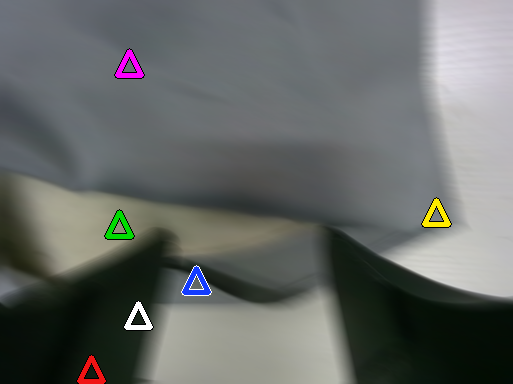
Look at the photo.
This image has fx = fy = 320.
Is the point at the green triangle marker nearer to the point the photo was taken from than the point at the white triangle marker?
No
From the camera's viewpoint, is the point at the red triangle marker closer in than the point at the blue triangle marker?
Yes
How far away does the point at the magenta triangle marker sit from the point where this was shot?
20.5cm, roughly.
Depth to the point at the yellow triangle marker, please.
20.7cm or so.
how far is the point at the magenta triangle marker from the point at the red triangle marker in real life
I get 18.6cm.
